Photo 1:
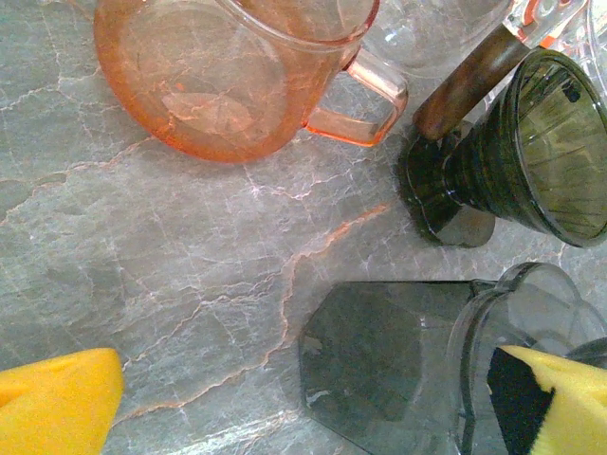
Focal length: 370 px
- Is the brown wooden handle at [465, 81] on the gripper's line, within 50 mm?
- Nope.
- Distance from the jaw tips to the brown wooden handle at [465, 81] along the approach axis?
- 136 mm.
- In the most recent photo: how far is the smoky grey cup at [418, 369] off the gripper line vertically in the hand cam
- Down 25 mm.
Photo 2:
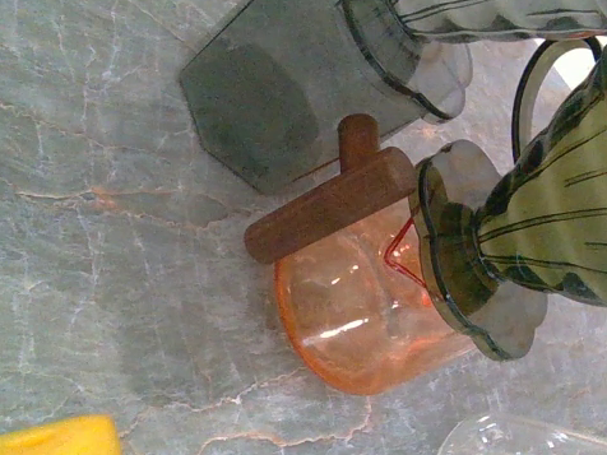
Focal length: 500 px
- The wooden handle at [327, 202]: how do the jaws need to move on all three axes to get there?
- Left 15 mm; up 5 mm; forward 114 mm.
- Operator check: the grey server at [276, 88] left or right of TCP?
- Left.
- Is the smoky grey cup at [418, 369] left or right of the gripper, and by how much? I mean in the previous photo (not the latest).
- Right 38 mm.
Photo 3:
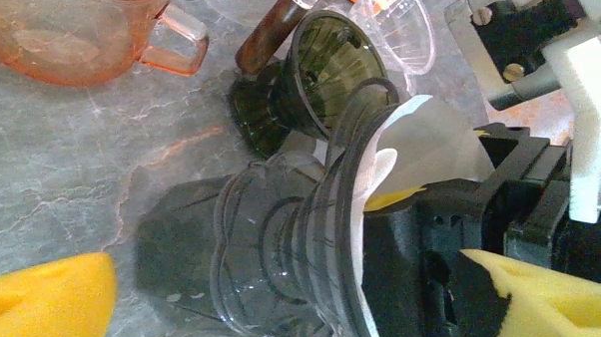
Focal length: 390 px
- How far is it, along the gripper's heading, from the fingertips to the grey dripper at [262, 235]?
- 70 mm.
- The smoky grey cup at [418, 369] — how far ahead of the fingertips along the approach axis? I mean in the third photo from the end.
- 23 mm.
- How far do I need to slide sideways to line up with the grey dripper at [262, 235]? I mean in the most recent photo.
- Left 9 mm.
